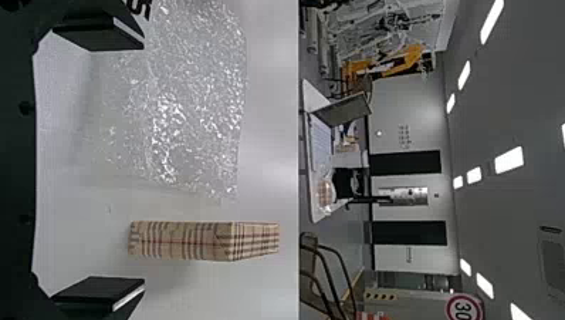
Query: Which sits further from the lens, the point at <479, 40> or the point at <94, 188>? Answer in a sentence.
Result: Comparing the point at <94, 188> with the point at <479, 40>, the object at greater depth is the point at <479, 40>.
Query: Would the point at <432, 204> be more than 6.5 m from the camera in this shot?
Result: yes
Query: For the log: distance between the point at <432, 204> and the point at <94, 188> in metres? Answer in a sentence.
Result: From the point at <432, 204> to the point at <94, 188> it is 10.38 m.
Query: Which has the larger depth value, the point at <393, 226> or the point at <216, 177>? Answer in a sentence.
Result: Of the point at <393, 226> and the point at <216, 177>, the more remote from the camera is the point at <393, 226>.
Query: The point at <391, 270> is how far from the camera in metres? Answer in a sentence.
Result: The camera is separated from the point at <391, 270> by 9.88 m.
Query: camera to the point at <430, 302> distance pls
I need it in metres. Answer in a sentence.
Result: From the viewpoint of this photo, the point at <430, 302> is 7.08 m away.
